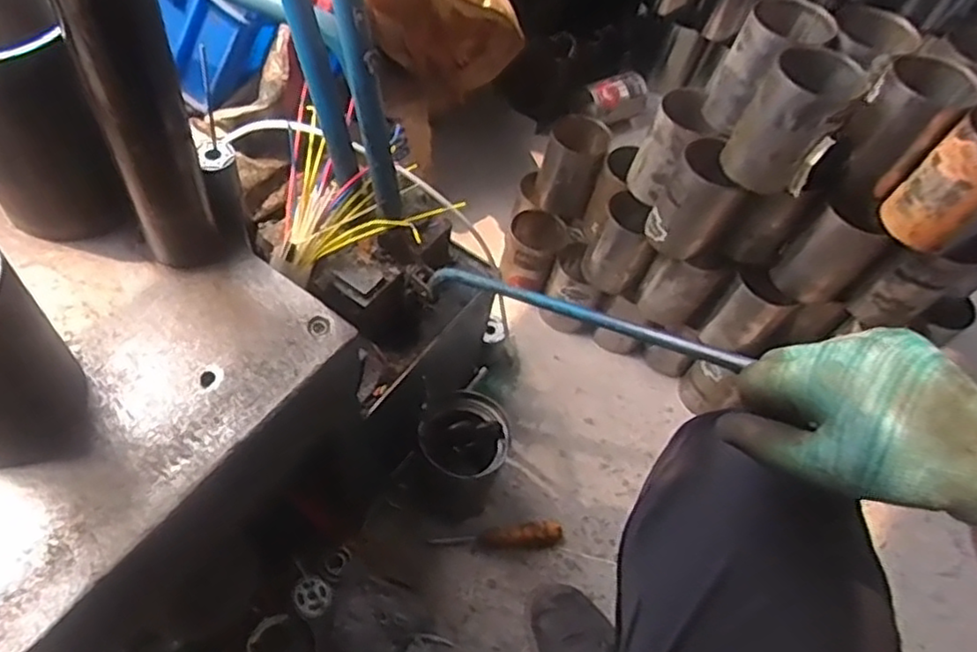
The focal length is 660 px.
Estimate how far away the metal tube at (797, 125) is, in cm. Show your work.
Edges: (840, 53), (734, 183)
Real size across the view ≈ 18.9 cm
Size in the image = √((840 − 734)² + (183 − 53)²) = 168 px
Distance = focal length × real size ÷ size in the image = 660 × 18.9 ÷ 168 = 74.2 cm
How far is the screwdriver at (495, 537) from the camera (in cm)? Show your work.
Edges: (430, 546), (563, 531)
Real size across the view ≈ 18.5 cm
Size in the image = √((563 − 430)² + (546 − 531)²) = 134 px
Distance = focal length × real size ÷ size in the image = 660 × 18.5 ÷ 134 = 91.1 cm
